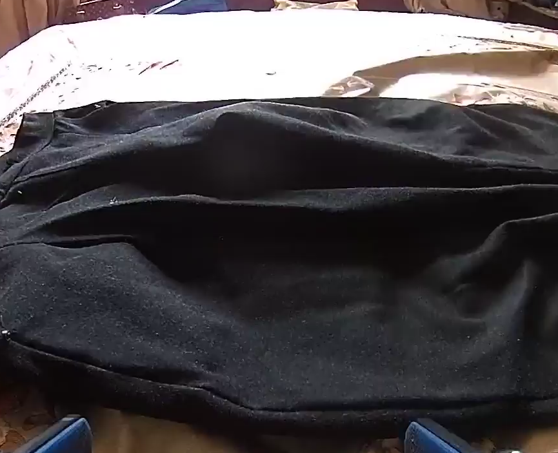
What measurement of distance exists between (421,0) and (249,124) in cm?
192.5

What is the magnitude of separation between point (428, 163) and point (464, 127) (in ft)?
0.364

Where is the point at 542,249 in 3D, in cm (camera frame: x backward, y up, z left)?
(-28.2, -0.9, -17.4)

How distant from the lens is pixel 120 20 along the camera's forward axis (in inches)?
47.90

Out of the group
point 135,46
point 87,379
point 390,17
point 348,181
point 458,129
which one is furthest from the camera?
point 390,17

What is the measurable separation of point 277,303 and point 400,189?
11.9 centimetres

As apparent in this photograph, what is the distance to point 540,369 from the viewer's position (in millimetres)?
212

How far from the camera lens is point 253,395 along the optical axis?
19.6 centimetres

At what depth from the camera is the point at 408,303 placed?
262 mm

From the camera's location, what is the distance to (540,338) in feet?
0.756

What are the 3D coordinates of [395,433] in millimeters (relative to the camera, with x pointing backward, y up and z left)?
(-189, -88, -52)

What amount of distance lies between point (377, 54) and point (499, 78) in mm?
194

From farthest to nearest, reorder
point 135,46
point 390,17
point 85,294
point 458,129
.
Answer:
point 390,17, point 135,46, point 458,129, point 85,294

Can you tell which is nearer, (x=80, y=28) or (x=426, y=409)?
(x=426, y=409)

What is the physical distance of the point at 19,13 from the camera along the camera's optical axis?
6.072 ft

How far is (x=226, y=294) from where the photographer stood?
0.267m

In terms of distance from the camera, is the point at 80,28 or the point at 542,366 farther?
the point at 80,28

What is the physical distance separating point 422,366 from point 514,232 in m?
0.126

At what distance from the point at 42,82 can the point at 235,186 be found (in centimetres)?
59.0

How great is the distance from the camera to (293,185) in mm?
346

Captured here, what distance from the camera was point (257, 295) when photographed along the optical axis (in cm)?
26.5

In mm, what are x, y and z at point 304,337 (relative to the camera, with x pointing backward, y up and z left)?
(-240, -57, -13)

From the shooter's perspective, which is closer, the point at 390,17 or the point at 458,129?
the point at 458,129
